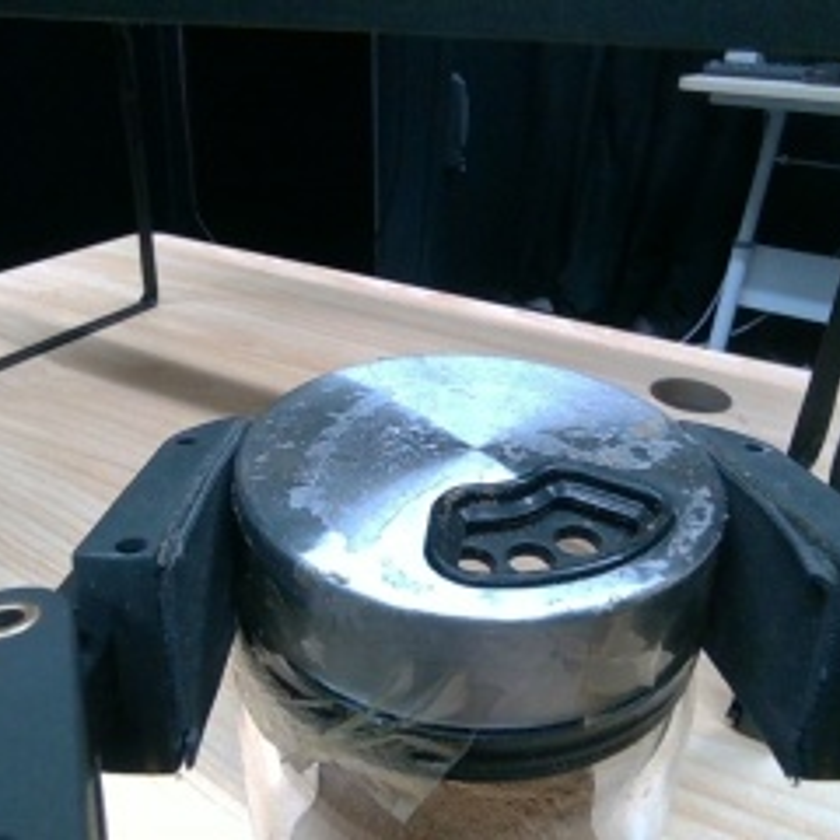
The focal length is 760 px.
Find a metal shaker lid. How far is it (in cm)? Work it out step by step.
Position in the image: (481, 502)
Opposite edges: (250, 544), (715, 544)
Apparent size = 715 - 250 = 465 px
Actual size: about 4.6 cm
Distance = focal length * actual size / apparent size = 760 * 4.6 / 465 = 7.5 cm
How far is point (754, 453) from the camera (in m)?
0.090
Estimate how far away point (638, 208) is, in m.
2.027
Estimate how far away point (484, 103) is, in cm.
173.4
